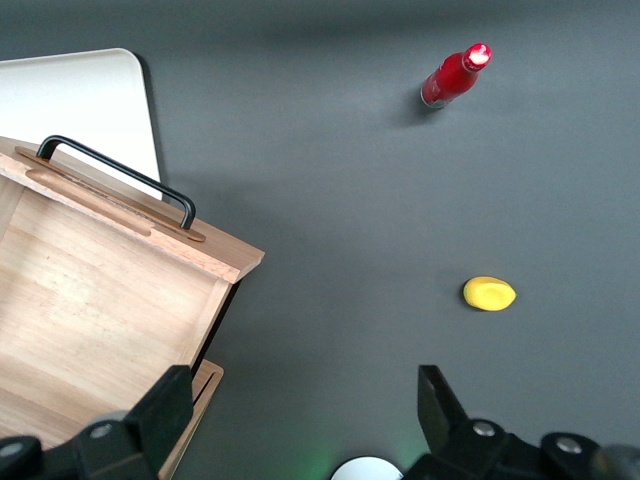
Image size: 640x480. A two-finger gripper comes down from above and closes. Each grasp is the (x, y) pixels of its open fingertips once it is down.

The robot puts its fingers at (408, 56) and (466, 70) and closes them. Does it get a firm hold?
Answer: No

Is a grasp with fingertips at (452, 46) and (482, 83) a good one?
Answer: Yes

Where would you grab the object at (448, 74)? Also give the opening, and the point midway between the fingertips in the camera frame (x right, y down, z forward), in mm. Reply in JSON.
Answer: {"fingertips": [[454, 47], [479, 82]], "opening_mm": 52, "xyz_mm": [178, -219, 477]}

